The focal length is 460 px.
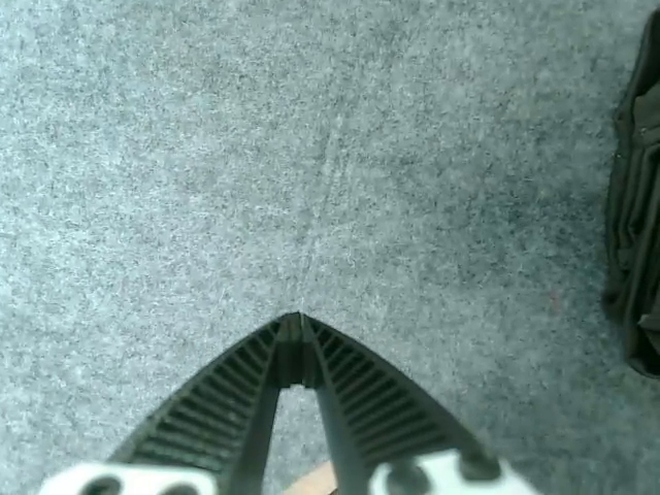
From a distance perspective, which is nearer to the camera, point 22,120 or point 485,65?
point 485,65

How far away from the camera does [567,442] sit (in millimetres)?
235

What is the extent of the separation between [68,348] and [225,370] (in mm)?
195

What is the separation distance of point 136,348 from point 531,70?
247 mm

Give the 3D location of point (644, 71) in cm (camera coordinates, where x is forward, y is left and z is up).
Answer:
(21.8, -14.8, 8.3)

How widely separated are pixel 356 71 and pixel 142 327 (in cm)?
17.5

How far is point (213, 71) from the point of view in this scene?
24.2 centimetres

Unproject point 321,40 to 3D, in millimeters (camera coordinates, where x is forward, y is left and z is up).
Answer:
(235, 4, 104)

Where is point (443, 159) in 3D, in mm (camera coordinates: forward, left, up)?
(233, -58, 45)

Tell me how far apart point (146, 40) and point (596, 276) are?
25.8cm

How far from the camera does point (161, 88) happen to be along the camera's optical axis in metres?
0.245

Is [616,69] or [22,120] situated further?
[22,120]

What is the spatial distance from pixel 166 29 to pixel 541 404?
10.67 inches

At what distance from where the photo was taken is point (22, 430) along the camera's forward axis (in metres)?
0.261

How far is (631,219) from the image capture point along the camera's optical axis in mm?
222

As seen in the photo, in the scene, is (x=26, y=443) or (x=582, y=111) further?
(x=26, y=443)

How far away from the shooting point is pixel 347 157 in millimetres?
237

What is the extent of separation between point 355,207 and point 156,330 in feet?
0.412

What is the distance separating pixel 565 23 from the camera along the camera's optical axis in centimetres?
22.4

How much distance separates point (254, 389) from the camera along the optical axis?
10.1 centimetres

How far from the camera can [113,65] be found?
24.7cm
